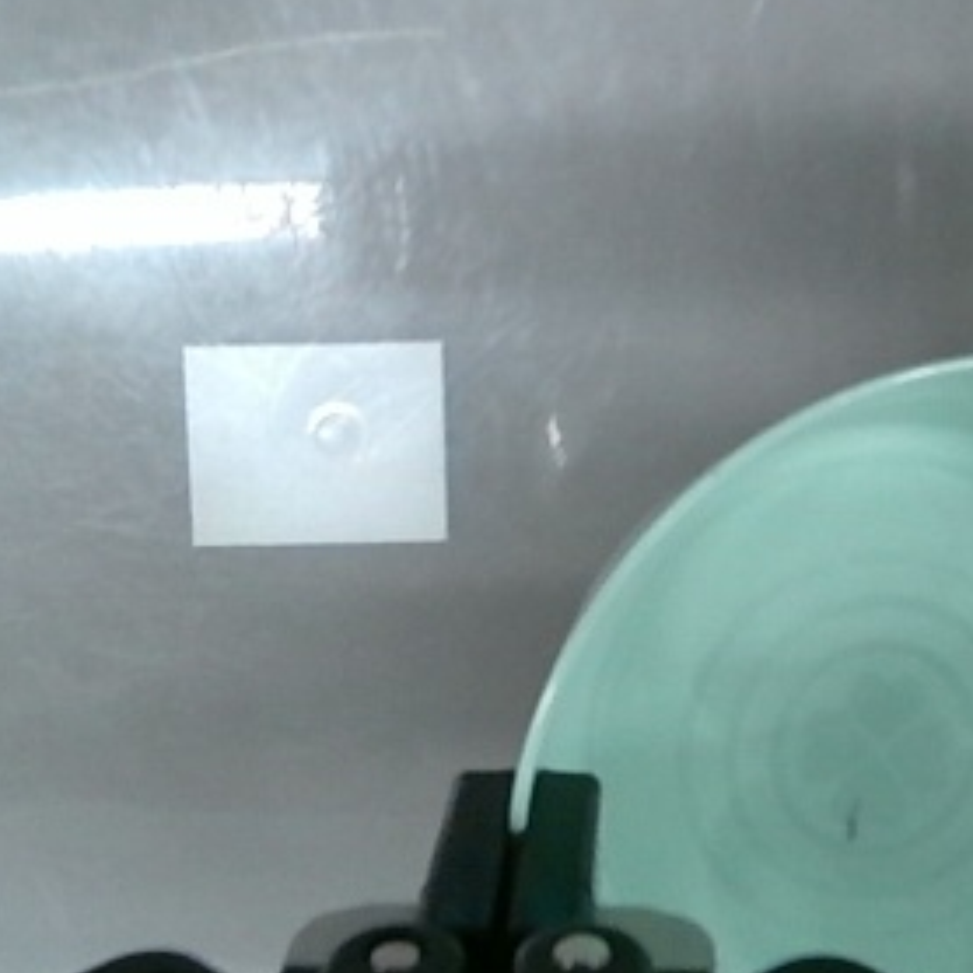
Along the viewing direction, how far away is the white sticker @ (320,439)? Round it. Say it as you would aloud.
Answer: twenty-three centimetres
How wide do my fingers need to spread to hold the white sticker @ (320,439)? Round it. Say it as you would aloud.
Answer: four centimetres
